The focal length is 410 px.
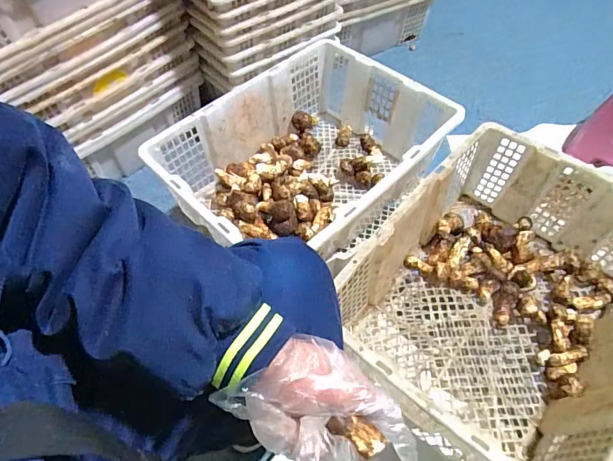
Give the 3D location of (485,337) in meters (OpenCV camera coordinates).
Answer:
(0.278, 0.165, 0.647)

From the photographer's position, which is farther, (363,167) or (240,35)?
(240,35)

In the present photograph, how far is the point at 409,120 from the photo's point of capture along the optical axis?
82.2 centimetres

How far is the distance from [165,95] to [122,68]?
14.4 cm

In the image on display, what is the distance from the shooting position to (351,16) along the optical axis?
122.0 cm

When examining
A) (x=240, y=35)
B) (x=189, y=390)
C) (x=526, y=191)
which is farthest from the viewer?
(x=240, y=35)

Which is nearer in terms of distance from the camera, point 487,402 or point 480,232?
point 487,402

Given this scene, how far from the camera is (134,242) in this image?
300mm

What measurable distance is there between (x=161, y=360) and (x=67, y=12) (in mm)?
787

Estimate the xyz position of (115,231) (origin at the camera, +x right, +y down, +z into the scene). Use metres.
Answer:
(-0.138, 0.001, 0.297)

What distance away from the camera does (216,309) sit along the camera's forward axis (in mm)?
281

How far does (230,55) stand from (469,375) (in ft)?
2.718

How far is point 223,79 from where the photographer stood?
1.063 metres

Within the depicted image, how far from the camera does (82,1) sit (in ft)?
2.588

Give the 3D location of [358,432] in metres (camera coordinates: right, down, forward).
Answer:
(0.037, 0.143, 0.295)

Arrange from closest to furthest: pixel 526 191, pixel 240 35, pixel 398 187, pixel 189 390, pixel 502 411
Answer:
pixel 189 390
pixel 502 411
pixel 526 191
pixel 398 187
pixel 240 35

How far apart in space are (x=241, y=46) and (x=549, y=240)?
764 millimetres

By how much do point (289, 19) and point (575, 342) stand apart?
876mm

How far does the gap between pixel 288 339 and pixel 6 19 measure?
2.581 feet

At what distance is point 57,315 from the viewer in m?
0.285

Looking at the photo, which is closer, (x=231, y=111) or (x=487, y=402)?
(x=487, y=402)

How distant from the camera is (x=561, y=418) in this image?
1.805ft

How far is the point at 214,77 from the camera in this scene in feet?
3.503
